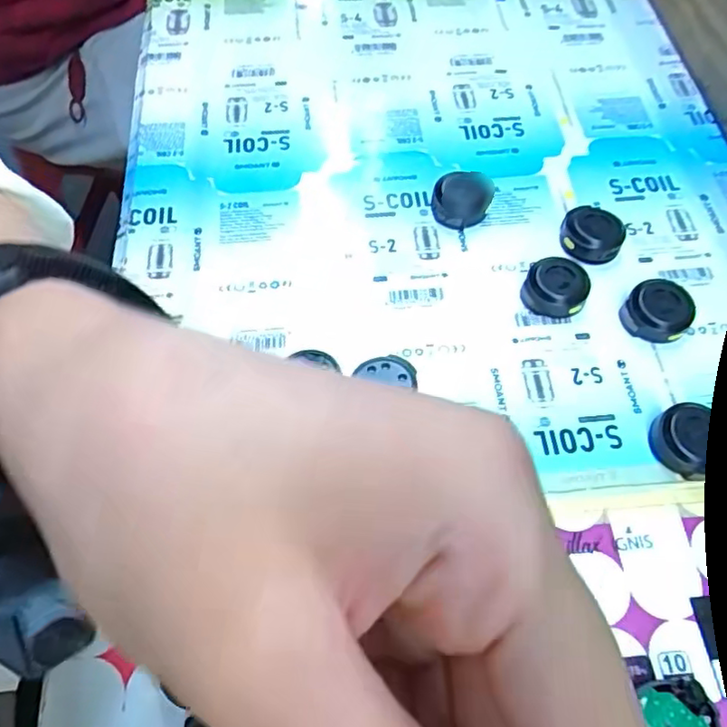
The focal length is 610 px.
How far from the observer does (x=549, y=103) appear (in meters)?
0.367

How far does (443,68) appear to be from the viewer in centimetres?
38.0

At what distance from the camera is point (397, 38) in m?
0.399

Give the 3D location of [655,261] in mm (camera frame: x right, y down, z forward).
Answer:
(149, -52, 311)

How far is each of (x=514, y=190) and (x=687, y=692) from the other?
0.803 ft

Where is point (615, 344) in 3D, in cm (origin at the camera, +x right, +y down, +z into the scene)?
(11.8, -0.9, 28.5)

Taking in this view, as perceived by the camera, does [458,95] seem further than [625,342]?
Yes

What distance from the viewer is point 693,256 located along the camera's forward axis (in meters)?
0.313

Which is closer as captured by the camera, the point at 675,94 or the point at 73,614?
the point at 73,614

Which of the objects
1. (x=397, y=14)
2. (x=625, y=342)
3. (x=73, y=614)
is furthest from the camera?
(x=397, y=14)

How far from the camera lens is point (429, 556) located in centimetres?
7.8

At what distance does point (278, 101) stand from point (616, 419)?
26.4cm

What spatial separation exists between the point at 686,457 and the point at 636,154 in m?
0.189

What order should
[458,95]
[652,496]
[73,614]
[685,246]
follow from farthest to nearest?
[458,95] → [685,246] → [652,496] → [73,614]

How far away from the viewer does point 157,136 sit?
13.88 inches

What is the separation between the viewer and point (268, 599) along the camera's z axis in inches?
2.89

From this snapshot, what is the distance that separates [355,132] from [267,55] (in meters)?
0.092

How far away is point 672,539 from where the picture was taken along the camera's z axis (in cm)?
24.3

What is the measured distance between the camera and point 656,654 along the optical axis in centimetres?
22.3

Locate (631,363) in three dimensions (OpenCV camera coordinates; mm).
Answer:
(124, 0, 282)

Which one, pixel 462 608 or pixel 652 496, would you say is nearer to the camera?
pixel 462 608

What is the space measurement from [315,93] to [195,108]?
0.072 metres

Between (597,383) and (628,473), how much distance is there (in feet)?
0.140
